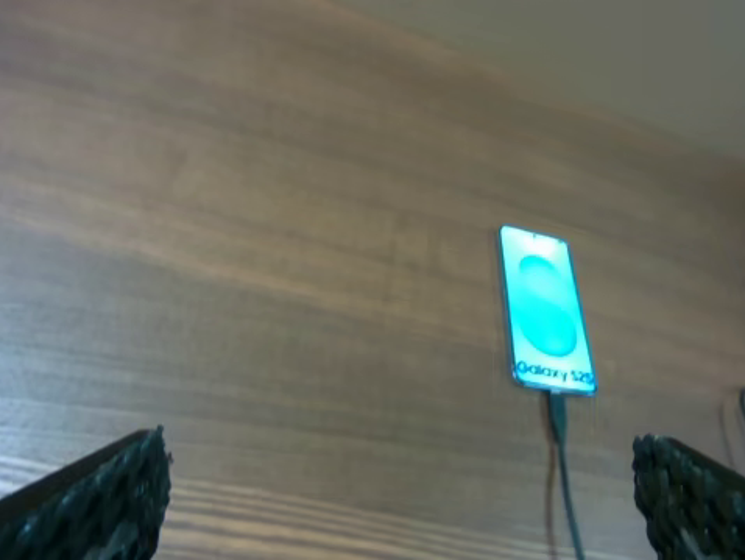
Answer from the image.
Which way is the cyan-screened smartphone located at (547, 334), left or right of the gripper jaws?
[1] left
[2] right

2

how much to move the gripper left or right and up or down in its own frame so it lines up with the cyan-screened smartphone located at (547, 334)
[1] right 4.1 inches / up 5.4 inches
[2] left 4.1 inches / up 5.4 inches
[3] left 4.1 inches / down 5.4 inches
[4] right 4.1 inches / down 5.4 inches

4

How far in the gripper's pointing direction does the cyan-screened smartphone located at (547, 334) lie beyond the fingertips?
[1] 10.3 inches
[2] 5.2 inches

1

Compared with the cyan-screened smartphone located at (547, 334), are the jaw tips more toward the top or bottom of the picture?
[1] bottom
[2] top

1

